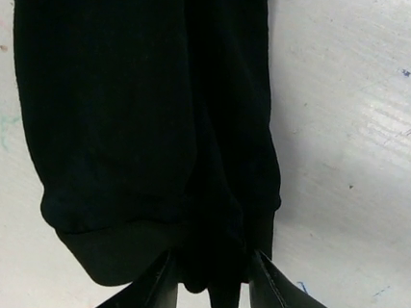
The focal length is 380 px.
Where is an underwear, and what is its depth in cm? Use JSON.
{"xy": [141, 72], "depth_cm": 11.5}
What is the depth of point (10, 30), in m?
0.148
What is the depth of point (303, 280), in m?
0.171
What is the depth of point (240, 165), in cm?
12.8
